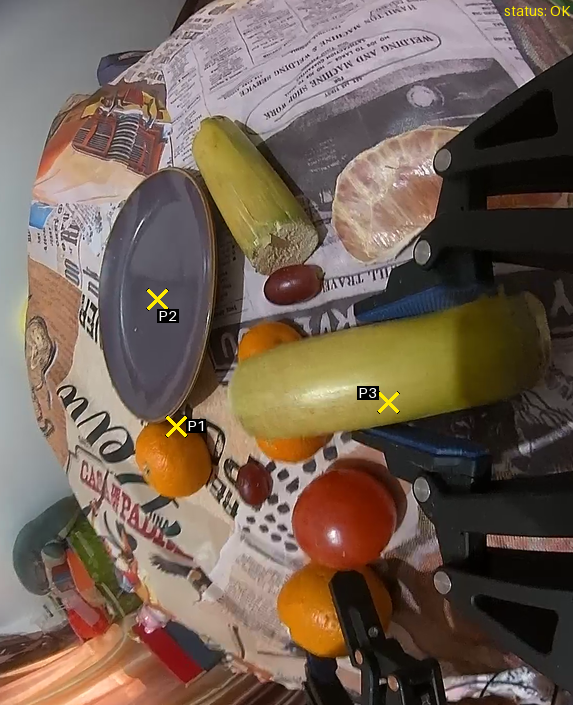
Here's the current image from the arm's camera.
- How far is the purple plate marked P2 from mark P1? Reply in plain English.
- Straight line: 9.7 cm.
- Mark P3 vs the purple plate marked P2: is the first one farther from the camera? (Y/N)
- N
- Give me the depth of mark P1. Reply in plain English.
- It's about 21.2 cm away.
